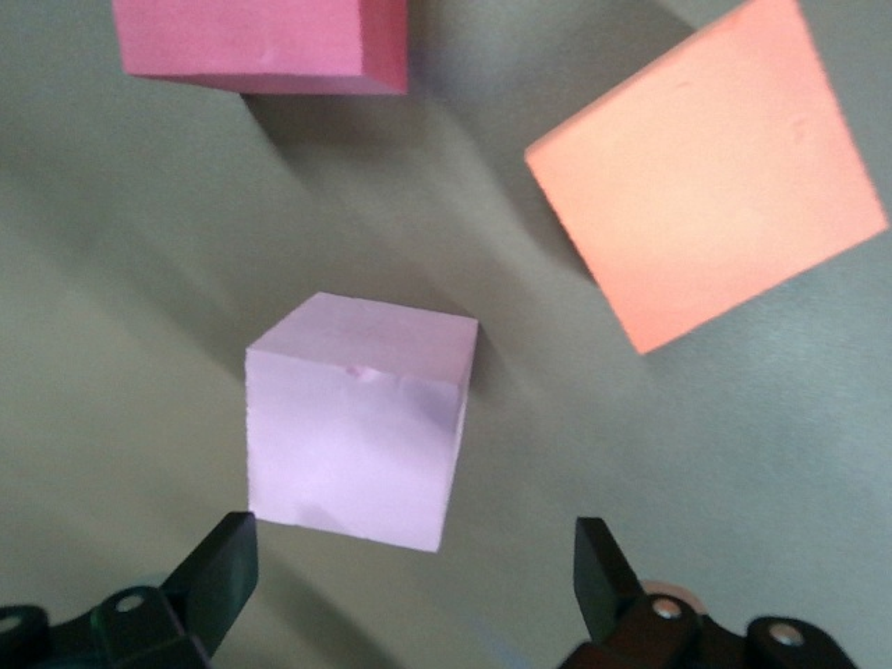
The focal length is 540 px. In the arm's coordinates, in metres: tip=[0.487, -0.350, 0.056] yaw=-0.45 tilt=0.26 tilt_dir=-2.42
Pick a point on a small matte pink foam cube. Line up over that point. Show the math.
Small matte pink foam cube: pixel (357, 382)
Where the gripper would land: (417, 540)
Error right in the picture ≈ -0.014 m
Error up in the picture ≈ 0.053 m
Picture right, in the arm's axes = (cos(yaw), sin(yaw)) = (cos(-0.45), sin(-0.45)) = (0.900, -0.435)
Picture up, in the arm's axes = (-sin(yaw), cos(yaw)) = (0.435, 0.900)
Move = error right × picture right + error up × picture up = -0.014 × (0.900, -0.435) + 0.053 × (0.435, 0.900) = (0.010, 0.054) m
New position = tip + move = (0.487, -0.350) + (0.010, 0.054) = (0.497, -0.296) m
Length of the move = √(0.010² + 0.054²) = 0.055 m
Lined up to begin with (within 0.02 m)? 0.055 ≥ 0.02, so no
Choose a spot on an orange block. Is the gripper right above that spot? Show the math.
Orange block: pixel (711, 180)
Where the gripper would land: (417, 540)
Error right in the picture ≈ 0.073 m
Error up in the picture ≈ 0.105 m
Picture right, in the arm's axes = (cos(yaw), sin(yaw)) = (cos(-0.45), sin(-0.45)) = (0.900, -0.435)
Picture up, in the arm's axes = (-sin(yaw), cos(yaw)) = (0.435, 0.900)
Move = error right × picture right + error up × picture up = 0.073 × (0.900, -0.435) + 0.105 × (0.435, 0.900) = (0.111, 0.063) m
New position = tip + move = (0.487, -0.350) + (0.111, 0.063) = (0.598, -0.287) m
Length of the move = √(0.111² + 0.063²) = 0.128 m
Lined up (within 0.02 m)? 0.128 ≥ 0.02, so no
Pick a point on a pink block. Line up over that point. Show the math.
Pink block: pixel (317, 48)
Where the gripper would land: (417, 540)
Error right in the picture ≈ -0.018 m
Error up in the picture ≈ 0.136 m
Picture right, in the arm's axes = (cos(yaw), sin(yaw)) = (cos(-0.45), sin(-0.45)) = (0.900, -0.435)
Picture up, in the arm's axes = (-sin(yaw), cos(yaw)) = (0.435, 0.900)
Move = error right × picture right + error up × picture up = -0.018 × (0.900, -0.435) + 0.136 × (0.435, 0.900) = (0.043, 0.130) m
New position = tip + move = (0.487, -0.350) + (0.043, 0.130) = (0.530, -0.220) m
Length of the move = √(0.043² + 0.130²) = 0.137 m
Lined up to begin with (within 0.02 m)? 0.137 ≥ 0.02, so no
